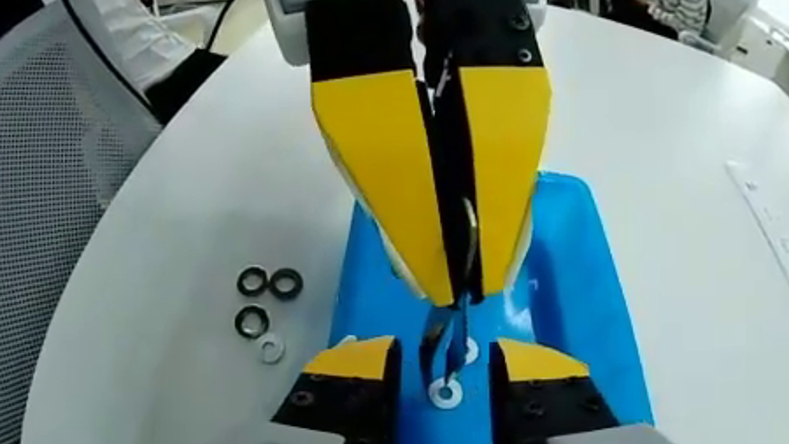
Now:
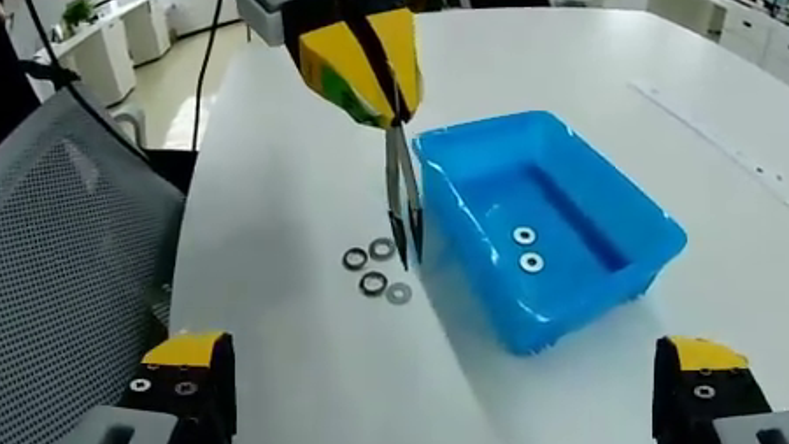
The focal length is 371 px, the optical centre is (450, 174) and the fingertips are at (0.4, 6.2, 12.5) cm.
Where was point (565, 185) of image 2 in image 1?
[563, 292]
